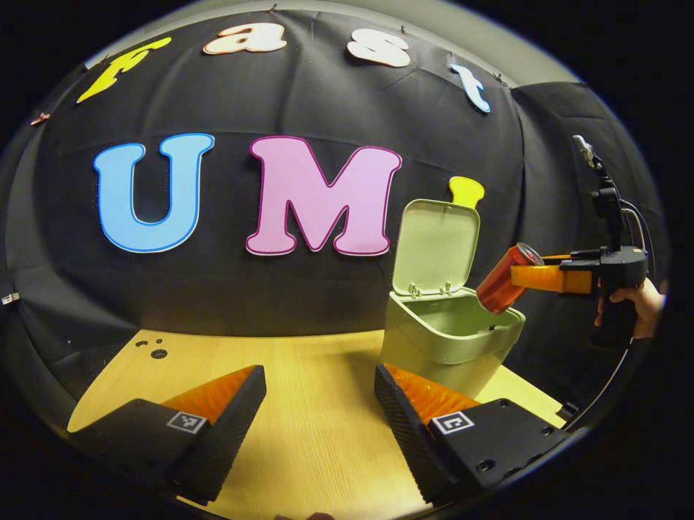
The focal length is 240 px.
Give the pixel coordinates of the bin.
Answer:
[452, 334]

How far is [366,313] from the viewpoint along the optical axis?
645 mm

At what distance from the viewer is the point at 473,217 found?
43.5cm

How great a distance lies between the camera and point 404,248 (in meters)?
0.40

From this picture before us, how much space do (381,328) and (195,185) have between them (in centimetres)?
67.1

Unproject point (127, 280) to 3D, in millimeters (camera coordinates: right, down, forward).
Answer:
(-569, 57, 399)

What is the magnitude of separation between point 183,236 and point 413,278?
19.72 inches

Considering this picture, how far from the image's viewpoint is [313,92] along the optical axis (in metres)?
0.42

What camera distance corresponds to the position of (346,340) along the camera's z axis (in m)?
0.65

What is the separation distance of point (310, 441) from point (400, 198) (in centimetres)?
63.6

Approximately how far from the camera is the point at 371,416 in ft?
1.22

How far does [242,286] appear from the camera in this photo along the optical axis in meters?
0.52

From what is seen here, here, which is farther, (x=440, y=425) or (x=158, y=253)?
(x=158, y=253)

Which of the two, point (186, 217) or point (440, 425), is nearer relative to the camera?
point (440, 425)

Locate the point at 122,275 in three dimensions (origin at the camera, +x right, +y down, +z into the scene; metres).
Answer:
(-0.579, 0.041, 0.388)

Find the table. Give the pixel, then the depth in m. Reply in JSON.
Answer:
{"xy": [308, 426], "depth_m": 0.328}

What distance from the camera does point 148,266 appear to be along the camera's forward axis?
413 mm

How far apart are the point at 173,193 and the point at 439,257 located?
0.59 metres

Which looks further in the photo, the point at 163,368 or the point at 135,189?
the point at 163,368
